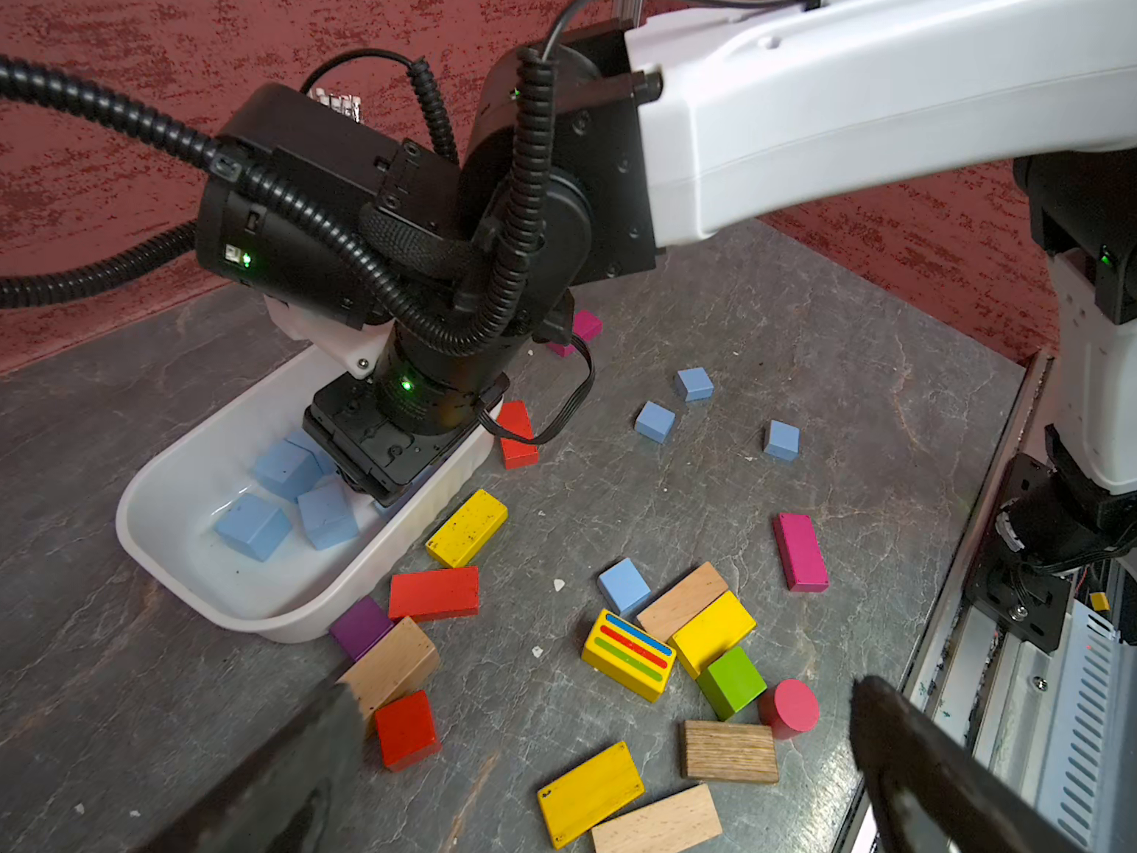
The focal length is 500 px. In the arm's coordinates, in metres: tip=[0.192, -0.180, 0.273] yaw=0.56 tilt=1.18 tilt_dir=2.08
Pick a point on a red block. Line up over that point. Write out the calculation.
Red block: at (406, 729)
Where the gripper would land: (554, 815)
Gap right in the image ≈ -0.089 m
Gap up in the image ≈ 0.037 m
Image right, in the arm's axes = (cos(yaw), sin(yaw)) = (cos(0.56), sin(0.56)) = (0.847, 0.531)
Image up, in the arm's axes = (-sin(yaw), cos(yaw)) = (-0.531, 0.847)
Move = gap right × image right + gap up × image up = -0.089 × (0.847, 0.531) + 0.037 × (-0.531, 0.847) = (-0.095, -0.016) m
Goal = tip + move = (0.192, -0.180) + (-0.095, -0.016) = (0.097, -0.196) m
Distance to move = √((-0.095)² + (-0.016)²) = 0.096 m
Lined up before moving (within 0.02 m)? 0.096 ≥ 0.02, so no
